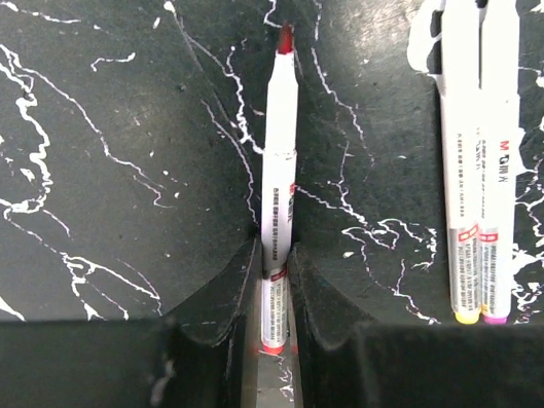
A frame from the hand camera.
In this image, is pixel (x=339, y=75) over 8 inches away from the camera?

no

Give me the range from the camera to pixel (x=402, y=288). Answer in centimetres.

~16.2 centimetres

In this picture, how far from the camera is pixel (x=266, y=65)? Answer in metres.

~0.108 metres

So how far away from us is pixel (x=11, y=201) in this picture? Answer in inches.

~5.5 inches

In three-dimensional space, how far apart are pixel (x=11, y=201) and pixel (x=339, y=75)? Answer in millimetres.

~118 millimetres

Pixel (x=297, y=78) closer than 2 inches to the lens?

no

